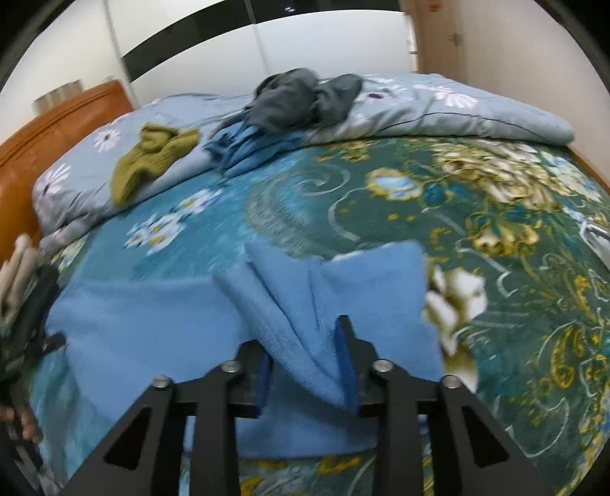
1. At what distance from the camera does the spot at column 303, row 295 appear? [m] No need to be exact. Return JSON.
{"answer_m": 0.12}
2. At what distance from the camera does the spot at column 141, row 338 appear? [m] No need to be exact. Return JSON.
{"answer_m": 0.19}
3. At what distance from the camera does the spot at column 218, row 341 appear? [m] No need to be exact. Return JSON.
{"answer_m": 0.18}
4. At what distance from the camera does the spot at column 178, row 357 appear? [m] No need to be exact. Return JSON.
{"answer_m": 0.17}
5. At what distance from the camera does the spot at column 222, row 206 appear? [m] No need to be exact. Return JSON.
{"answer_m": 0.33}
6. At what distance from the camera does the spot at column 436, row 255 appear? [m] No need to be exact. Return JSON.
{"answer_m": 0.19}
